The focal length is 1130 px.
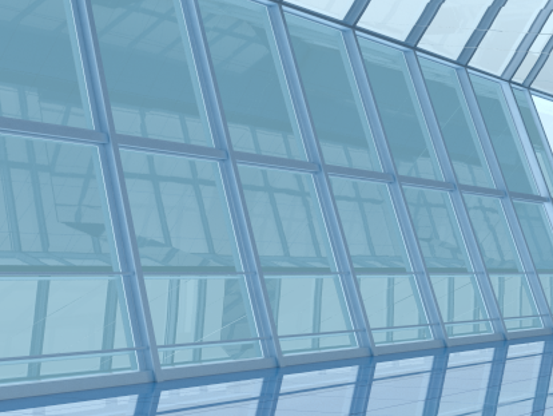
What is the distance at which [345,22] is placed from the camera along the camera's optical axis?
16.3 meters

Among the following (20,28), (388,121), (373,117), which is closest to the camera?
(373,117)

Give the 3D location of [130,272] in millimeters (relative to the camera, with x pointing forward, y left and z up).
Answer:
(11121, 1370, -551)

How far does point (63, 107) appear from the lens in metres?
49.6

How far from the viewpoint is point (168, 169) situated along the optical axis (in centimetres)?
4571

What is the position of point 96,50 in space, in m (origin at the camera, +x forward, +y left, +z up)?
(11.62, 1.85, 1.60)

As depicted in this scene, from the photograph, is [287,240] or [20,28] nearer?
[287,240]

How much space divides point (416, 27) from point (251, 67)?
28991 millimetres

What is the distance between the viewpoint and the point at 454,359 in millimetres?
13425

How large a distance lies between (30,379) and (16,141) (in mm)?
9756

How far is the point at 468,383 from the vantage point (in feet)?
33.7

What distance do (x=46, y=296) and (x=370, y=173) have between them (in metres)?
35.0

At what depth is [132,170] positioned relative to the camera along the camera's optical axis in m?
46.8

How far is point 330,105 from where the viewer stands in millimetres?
42004

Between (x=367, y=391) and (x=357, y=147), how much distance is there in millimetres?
31212

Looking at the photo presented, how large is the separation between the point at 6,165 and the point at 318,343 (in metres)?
18.1

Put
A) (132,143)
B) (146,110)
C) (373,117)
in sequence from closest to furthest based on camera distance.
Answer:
(132,143) < (373,117) < (146,110)

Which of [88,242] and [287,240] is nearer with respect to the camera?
[287,240]

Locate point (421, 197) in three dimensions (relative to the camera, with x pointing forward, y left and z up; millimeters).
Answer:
(39134, -4866, 442)

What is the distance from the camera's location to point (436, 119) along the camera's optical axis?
59.9 feet

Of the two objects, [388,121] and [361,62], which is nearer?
[361,62]

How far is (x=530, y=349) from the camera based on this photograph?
15.0m

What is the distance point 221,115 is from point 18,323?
38.3m
